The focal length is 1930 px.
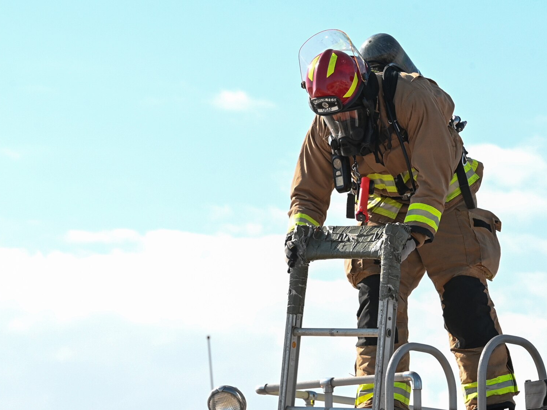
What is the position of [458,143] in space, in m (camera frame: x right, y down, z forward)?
(1.11, -0.37, 11.60)

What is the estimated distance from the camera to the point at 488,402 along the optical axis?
35.6 feet

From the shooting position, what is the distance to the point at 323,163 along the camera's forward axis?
12.0m

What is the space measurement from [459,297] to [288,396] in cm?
157

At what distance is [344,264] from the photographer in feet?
39.7

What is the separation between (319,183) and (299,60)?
30.7 inches

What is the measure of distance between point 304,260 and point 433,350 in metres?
1.15

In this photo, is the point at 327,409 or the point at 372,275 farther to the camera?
the point at 372,275

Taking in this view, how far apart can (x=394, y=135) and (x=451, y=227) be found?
0.72 metres

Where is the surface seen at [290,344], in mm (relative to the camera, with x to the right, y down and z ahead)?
(92, 741, 10242)

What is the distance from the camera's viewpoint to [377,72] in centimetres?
1204

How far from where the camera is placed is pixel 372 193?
38.7ft

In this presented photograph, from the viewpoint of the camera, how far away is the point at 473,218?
38.6 feet

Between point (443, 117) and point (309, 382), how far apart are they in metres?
1.82

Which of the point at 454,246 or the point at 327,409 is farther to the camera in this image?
the point at 454,246

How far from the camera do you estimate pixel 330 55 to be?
11093mm

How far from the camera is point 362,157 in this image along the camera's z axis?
11.6 meters

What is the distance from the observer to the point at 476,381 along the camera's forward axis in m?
11.0

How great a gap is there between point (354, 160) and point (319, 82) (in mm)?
838

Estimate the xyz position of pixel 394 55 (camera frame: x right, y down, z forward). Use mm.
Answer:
(792, -976, 12600)

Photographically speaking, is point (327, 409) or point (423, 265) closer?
point (327, 409)
